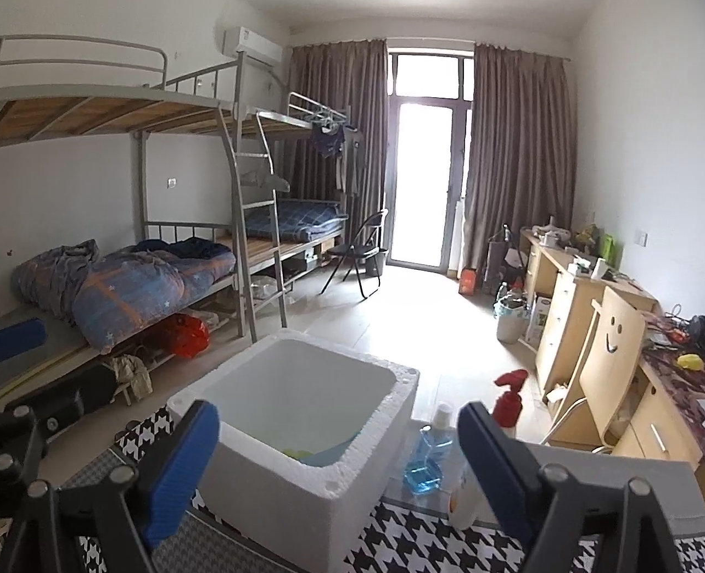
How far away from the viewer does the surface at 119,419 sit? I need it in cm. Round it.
Close to 123 cm.
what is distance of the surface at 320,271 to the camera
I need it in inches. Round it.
The depth is 137 in.
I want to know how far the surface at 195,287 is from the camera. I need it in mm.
1564 mm.
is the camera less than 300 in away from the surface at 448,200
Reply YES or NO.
YES
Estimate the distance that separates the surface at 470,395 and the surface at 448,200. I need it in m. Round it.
Best guess: 2.43 m.
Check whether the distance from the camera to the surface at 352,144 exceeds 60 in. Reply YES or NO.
YES
